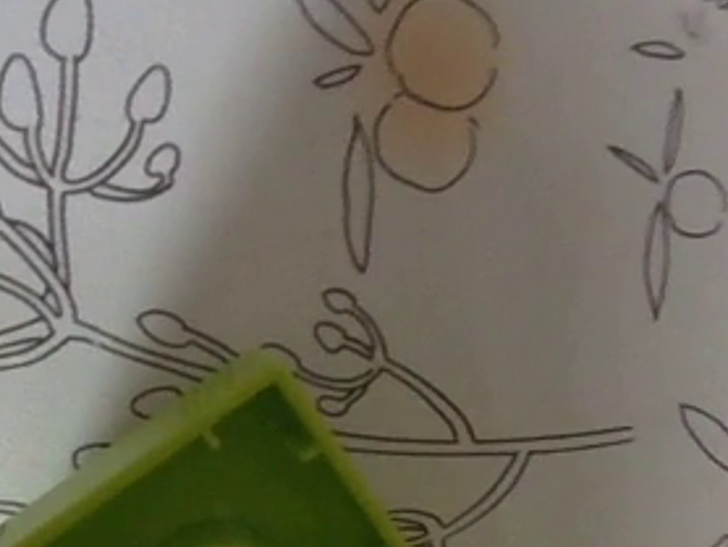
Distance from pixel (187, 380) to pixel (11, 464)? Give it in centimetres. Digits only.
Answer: 1.7
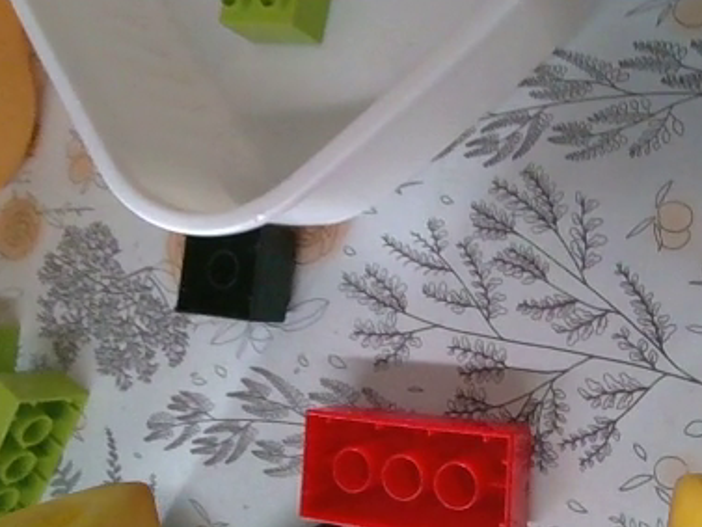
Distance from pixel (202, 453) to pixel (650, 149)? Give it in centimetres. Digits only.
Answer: 18.3
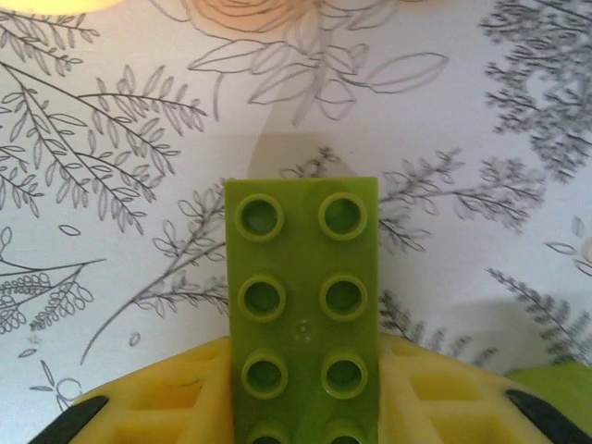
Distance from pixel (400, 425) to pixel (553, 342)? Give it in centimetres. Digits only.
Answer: 6.3
